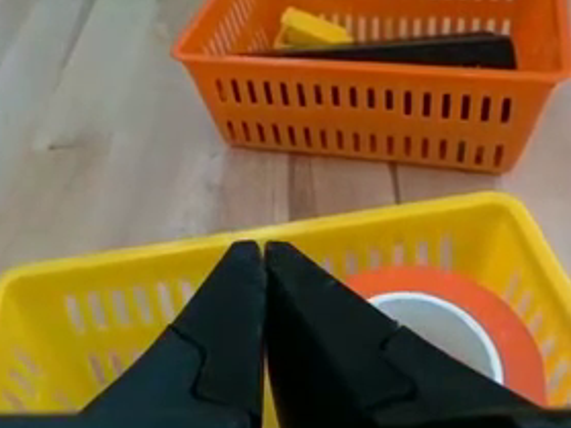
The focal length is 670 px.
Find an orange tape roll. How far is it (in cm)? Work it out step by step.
Pixel: (445, 308)
Opposite edges: (379, 270), (544, 365)
Apparent size = sqrt((544 - 379)^2 + (365 - 270)^2) = 190 px
Real size: about 4.4 cm
Distance = focal length * real size / apparent size = 670 * 4.4 / 190 = 15.5 cm
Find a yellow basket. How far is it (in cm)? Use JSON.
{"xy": [80, 312], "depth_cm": 19.8}
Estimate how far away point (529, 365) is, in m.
0.153
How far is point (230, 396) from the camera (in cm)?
6.1
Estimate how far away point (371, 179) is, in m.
0.281
